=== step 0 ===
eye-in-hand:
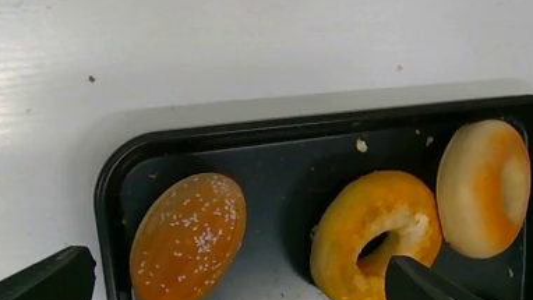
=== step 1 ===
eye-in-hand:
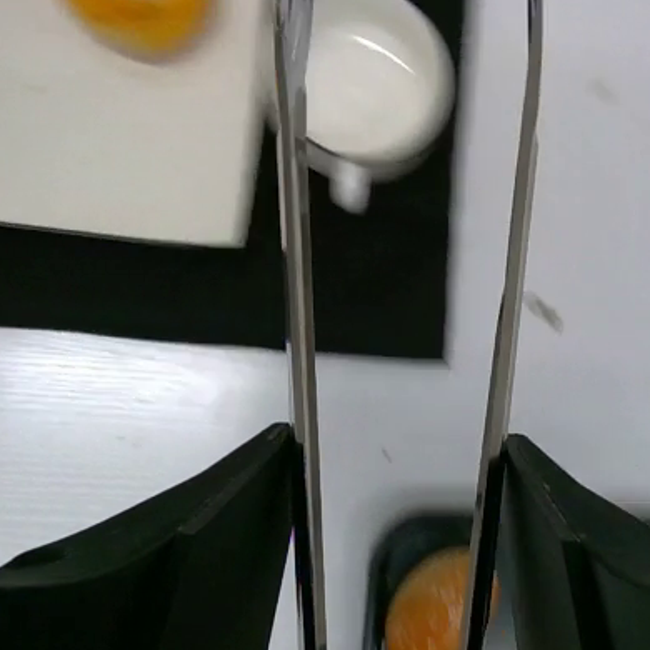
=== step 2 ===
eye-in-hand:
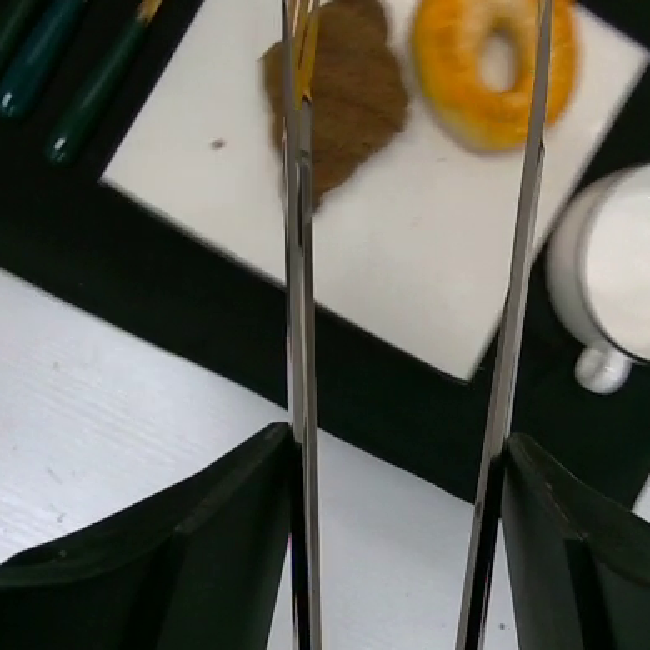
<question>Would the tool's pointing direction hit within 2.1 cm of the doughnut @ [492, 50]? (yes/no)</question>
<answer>no</answer>
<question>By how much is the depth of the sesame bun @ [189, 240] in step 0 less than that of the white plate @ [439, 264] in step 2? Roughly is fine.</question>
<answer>6 cm</answer>
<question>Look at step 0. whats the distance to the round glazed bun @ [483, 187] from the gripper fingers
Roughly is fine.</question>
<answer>24 cm</answer>
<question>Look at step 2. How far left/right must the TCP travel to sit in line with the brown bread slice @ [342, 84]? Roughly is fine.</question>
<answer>left 4 cm</answer>
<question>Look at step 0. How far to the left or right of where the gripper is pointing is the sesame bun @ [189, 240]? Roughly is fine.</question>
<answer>left 3 cm</answer>
